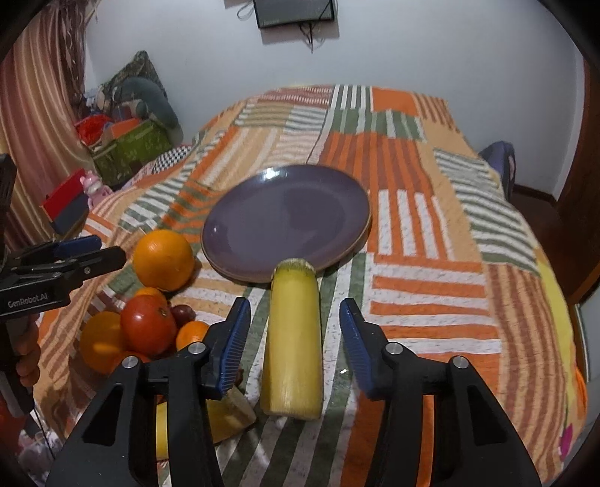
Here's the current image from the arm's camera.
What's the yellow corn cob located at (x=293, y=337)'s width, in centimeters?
That'd be about 3.6 centimeters.
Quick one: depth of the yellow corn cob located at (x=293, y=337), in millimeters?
136 millimeters from the camera.
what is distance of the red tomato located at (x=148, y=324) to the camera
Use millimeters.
Looks like 143 millimeters.
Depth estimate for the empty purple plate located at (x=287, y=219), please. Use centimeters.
Estimated at 25.9 centimeters.
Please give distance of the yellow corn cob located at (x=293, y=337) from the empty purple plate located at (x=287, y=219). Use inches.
They're about 6.0 inches apart.
